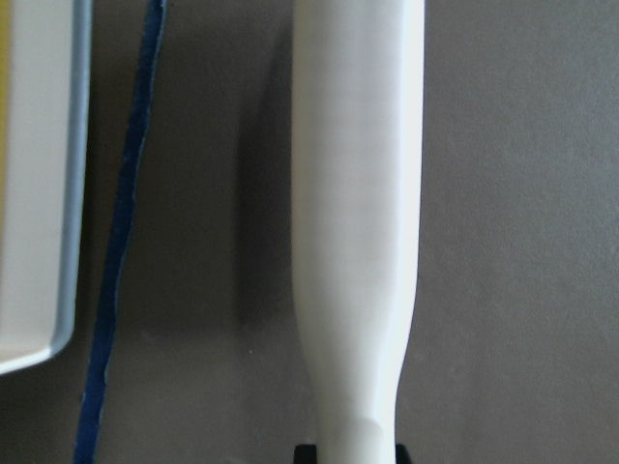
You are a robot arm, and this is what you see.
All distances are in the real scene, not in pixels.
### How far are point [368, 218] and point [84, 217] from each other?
14.8 centimeters

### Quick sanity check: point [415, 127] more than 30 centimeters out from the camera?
nope

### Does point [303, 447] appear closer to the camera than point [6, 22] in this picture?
yep

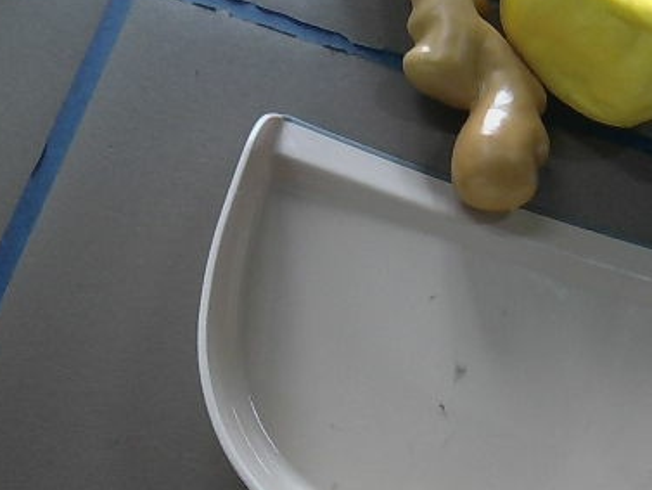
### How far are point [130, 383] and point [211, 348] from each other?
3.7 centimeters

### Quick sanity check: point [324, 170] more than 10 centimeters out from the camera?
yep

